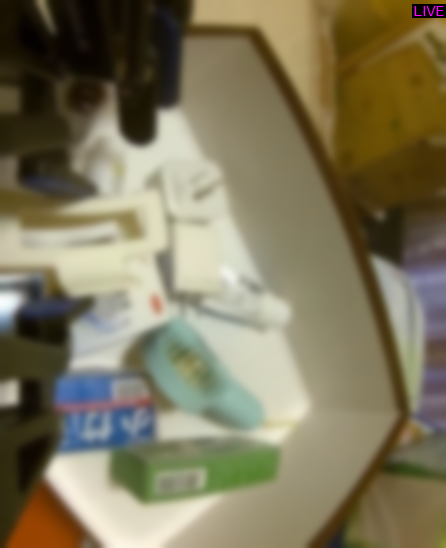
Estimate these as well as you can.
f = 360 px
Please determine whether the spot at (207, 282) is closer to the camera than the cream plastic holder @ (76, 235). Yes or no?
no
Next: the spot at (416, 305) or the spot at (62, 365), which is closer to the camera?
spot at (62, 365)
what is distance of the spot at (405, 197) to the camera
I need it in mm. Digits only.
1064
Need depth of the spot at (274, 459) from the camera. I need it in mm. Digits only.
255
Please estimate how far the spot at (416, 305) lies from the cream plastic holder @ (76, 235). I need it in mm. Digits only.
554
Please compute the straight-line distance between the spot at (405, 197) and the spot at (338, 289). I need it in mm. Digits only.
954
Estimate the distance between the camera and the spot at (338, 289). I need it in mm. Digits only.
285
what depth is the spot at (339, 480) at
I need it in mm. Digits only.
251
